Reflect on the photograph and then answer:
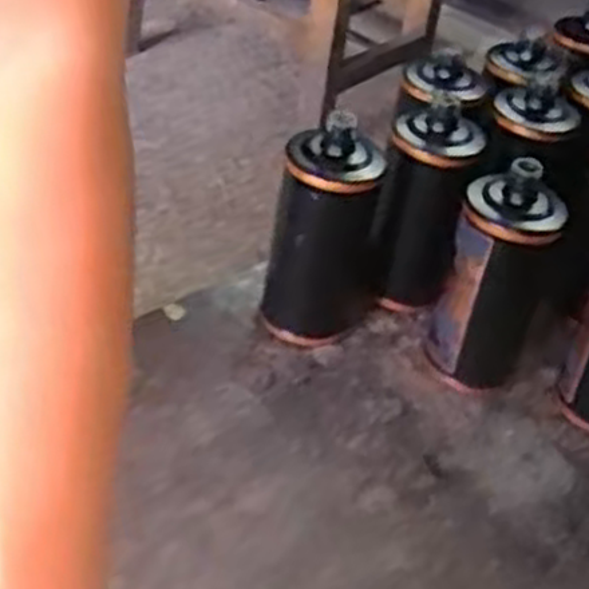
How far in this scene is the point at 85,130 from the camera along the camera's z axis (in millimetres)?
297

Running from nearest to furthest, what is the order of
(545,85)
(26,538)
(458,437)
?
(26,538) < (458,437) < (545,85)

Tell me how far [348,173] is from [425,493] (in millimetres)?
249

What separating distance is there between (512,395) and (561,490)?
0.11 meters

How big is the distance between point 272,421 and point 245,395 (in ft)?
0.11

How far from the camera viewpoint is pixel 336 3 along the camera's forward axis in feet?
3.94

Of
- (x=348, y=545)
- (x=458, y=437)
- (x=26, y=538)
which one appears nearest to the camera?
(x=26, y=538)

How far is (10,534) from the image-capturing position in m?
0.30

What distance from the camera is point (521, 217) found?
0.77 metres

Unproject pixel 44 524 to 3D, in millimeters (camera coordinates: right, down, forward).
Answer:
(-71, 65, 301)

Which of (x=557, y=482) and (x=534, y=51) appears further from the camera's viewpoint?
(x=534, y=51)

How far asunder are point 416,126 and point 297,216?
0.424 feet

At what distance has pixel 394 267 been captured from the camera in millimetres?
910

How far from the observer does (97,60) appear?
0.975 feet

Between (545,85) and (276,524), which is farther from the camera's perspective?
(545,85)

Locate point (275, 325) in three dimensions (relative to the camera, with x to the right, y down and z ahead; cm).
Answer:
(-1.6, 2.6, 86.6)

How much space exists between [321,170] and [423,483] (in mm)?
245

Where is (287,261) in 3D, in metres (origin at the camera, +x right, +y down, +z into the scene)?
(-0.006, -0.026, 0.828)

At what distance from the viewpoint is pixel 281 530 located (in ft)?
2.35

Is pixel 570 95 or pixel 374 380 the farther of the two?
pixel 570 95

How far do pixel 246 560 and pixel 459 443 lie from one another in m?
0.20

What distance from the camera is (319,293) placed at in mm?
863

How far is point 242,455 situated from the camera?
30.05 inches
